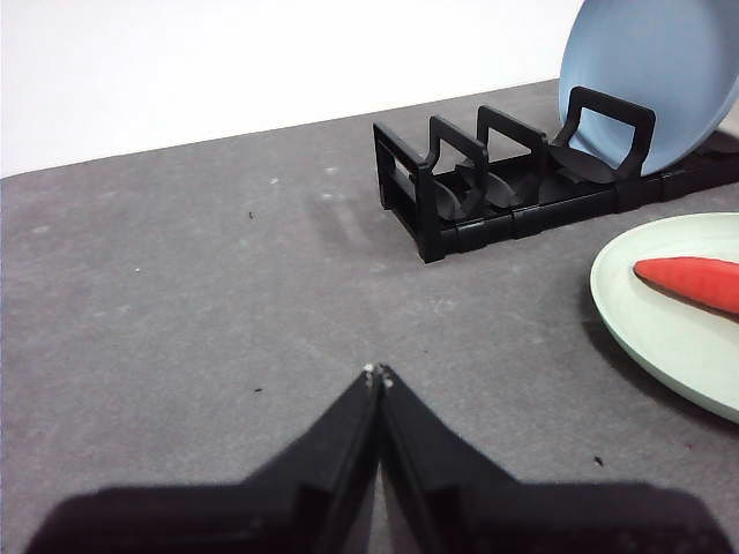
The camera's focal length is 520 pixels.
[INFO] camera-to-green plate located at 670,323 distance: 308 mm
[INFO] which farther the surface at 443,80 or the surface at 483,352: The surface at 443,80
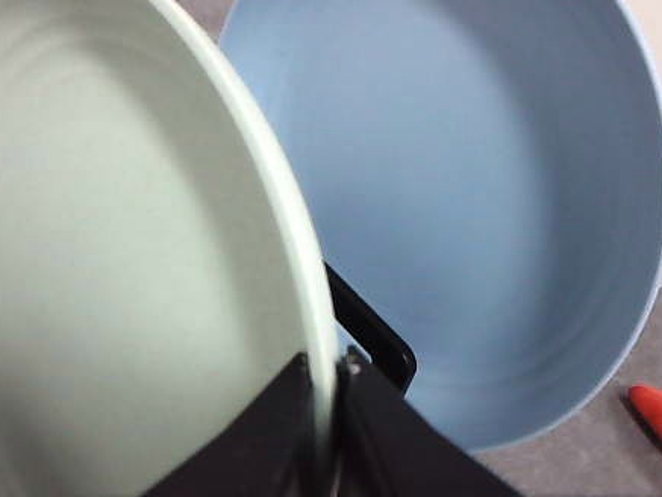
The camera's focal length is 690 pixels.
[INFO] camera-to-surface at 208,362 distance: 155 mm
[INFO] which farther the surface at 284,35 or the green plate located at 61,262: The surface at 284,35
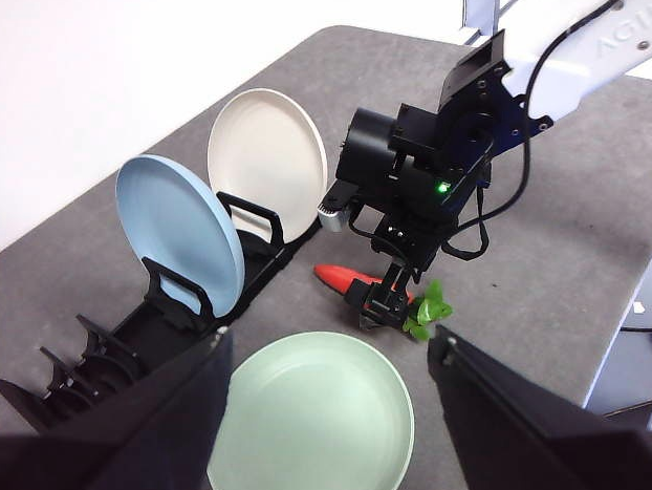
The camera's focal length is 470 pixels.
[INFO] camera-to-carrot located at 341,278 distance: 575 mm
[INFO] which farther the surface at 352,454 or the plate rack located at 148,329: The plate rack located at 148,329
